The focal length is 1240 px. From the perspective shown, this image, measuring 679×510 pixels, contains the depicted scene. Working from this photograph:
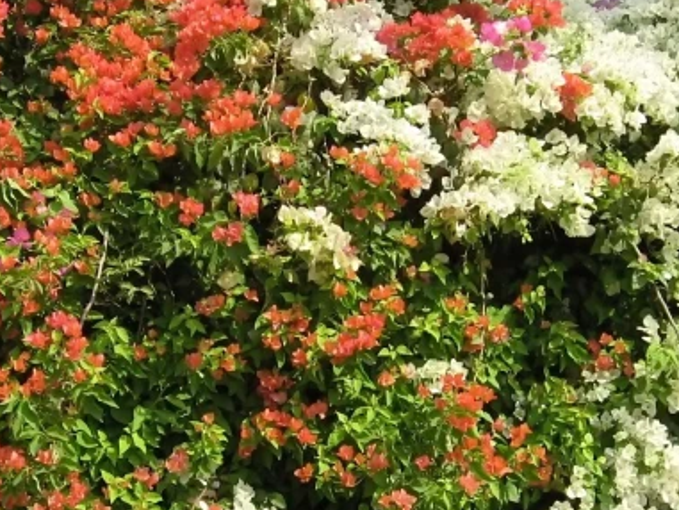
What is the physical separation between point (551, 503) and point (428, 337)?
0.68 metres

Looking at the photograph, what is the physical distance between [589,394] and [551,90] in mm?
898

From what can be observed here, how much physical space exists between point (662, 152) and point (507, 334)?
0.74 meters

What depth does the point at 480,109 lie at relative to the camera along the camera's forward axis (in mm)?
3688

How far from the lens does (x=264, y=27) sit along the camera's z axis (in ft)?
11.8

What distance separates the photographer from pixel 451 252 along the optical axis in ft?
12.2

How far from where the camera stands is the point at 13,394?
305cm

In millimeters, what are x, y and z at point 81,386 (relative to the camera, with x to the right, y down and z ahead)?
(-658, 333, 3129)

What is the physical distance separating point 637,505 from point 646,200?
2.92 ft

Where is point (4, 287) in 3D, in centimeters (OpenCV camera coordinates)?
(-84, 8, 310)

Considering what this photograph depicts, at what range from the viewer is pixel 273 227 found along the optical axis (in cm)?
332

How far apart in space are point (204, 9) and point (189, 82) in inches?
8.4

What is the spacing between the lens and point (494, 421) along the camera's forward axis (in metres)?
3.56

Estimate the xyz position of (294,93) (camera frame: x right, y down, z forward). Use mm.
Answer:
(-129, -465, 3606)

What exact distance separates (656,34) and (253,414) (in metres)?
2.20

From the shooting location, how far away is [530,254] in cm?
376

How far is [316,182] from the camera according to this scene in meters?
3.40

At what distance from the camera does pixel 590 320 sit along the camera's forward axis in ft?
12.4
